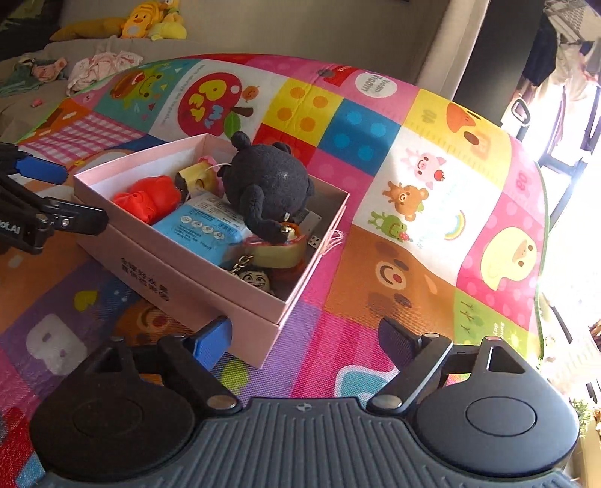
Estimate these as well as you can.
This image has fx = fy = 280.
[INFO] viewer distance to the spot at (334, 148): 40.8 cm.
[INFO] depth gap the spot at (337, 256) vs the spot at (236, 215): 8.5 cm.
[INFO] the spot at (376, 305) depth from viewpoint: 27.4 cm.
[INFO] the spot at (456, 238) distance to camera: 41.2 cm.
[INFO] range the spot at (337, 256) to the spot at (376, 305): 7.7 cm.
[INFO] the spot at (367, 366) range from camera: 20.9 cm.
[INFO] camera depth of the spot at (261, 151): 22.7 cm.
